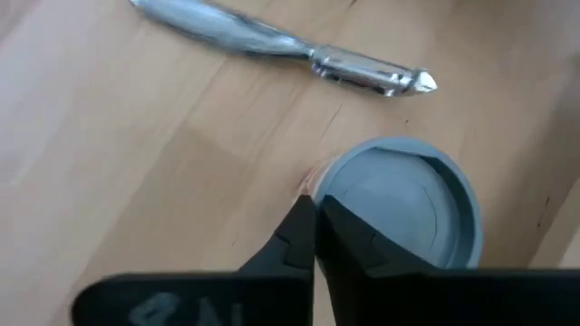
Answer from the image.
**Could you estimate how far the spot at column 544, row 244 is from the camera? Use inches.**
5.2 inches

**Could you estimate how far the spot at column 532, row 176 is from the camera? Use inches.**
7.1 inches

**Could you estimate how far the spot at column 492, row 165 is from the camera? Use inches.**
7.0 inches

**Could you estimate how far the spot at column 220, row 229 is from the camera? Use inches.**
6.0 inches

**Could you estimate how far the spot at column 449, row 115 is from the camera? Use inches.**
7.0 inches

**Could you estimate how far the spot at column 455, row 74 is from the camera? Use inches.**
7.1 inches

